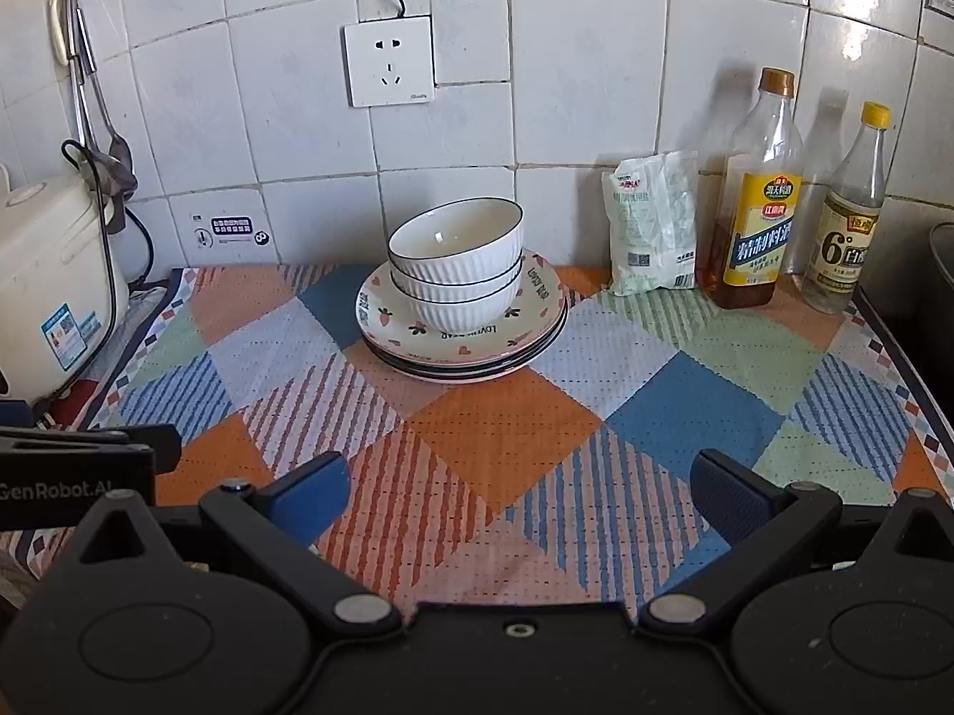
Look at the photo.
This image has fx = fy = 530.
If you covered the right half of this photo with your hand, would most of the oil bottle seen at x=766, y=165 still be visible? no
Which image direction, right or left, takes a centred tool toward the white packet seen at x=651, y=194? right
